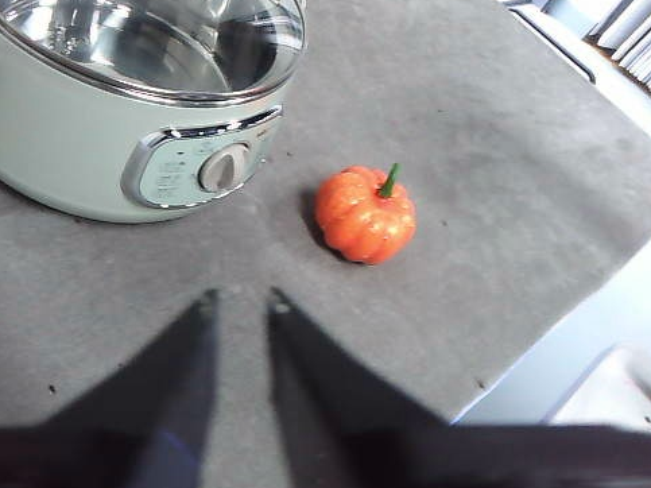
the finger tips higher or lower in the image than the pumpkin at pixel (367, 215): lower
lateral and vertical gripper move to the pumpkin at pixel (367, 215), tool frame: 9.8 centimeters to the right / 11.9 centimeters down
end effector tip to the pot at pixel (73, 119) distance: 24.9 centimeters
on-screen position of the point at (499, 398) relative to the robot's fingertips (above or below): below
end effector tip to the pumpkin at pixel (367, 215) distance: 36.3 centimeters
